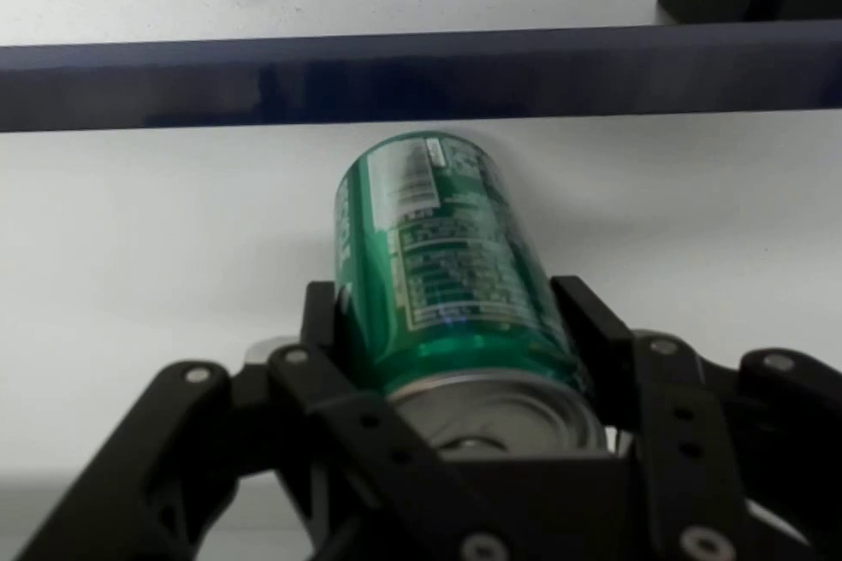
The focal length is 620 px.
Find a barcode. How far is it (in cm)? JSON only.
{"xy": [400, 170], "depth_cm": 17.3}
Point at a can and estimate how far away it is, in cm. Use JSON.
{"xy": [457, 345], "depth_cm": 12.3}
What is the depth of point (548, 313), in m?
0.14
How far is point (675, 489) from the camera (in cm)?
7.8
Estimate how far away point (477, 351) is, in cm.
12.2
